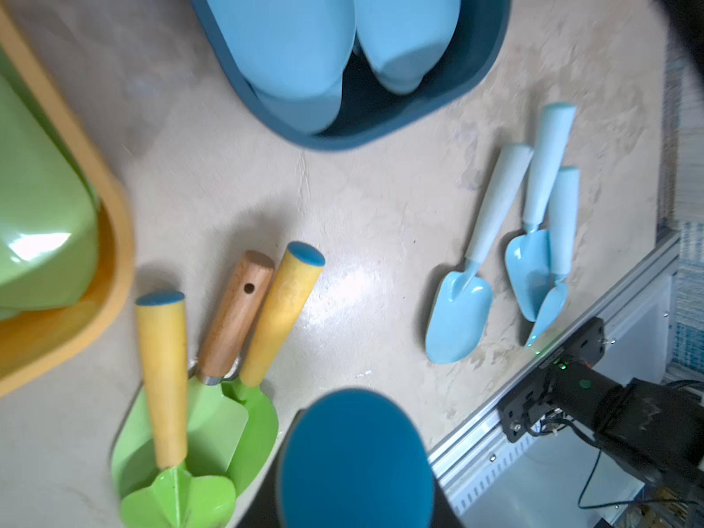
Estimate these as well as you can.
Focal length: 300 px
- how far is it the spot at x=642, y=324 to the spot at x=474, y=138
Measure in inches. Answer in JSON.
- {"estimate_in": 18}
- how far is it the spot at x=619, y=308 to the spot at x=559, y=436
Measure in inches. Answer in JSON.
- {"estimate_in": 8}
- how far is it the spot at x=141, y=93 to the spot at x=360, y=291
Measure in inches. Answer in JSON.
- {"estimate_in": 7}
- What distance is the spot at x=627, y=35 from the camera at, in inches? Answer in JSON.
- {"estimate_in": 11}
